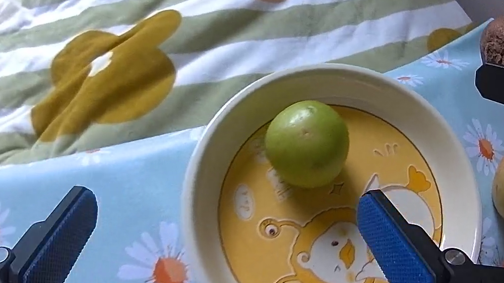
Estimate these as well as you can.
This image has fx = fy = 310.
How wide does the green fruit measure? About 5.0 cm, judging by the image.
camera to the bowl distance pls The bowl sits about 18.0 cm away.
